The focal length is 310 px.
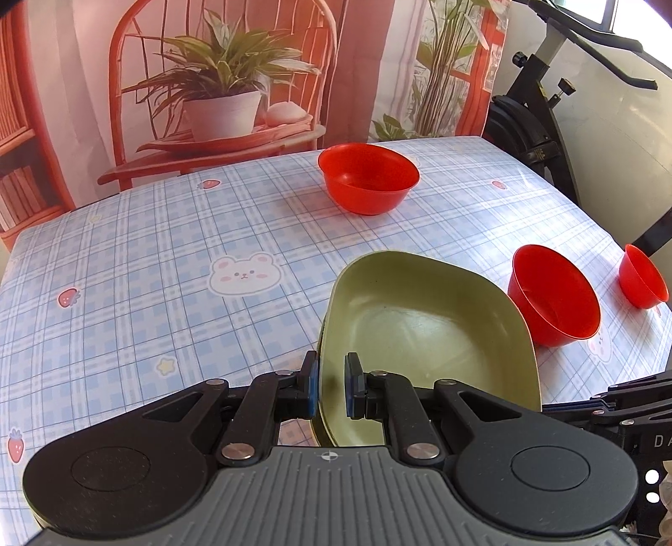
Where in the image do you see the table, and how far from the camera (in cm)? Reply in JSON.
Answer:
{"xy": [147, 273], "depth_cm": 26.6}

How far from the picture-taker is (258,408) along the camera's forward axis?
7.7 cm

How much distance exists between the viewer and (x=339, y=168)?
36.9 cm

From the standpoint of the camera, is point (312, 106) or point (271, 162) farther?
point (312, 106)

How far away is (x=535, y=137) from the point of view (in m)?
0.700

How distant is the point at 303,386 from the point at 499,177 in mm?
529

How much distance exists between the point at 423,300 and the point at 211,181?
12.41 inches

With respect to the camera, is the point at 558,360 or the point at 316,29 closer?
the point at 558,360

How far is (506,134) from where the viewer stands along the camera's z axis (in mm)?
785

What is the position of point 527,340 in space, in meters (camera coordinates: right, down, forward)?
(0.131, 0.037, 0.177)

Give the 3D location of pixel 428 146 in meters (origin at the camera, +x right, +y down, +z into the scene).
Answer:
(0.181, -0.253, 0.519)

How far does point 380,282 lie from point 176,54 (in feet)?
1.565

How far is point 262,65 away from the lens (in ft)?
1.433

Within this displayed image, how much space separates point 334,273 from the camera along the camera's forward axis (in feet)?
0.954

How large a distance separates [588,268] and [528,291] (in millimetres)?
178

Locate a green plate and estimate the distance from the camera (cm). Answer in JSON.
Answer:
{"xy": [420, 328], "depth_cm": 19.4}

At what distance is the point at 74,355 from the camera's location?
0.198 meters

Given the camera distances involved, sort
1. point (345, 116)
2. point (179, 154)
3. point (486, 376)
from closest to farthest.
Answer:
point (486, 376) → point (179, 154) → point (345, 116)

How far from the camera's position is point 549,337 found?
0.734 ft

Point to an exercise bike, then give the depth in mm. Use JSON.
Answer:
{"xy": [542, 109], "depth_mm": 650}
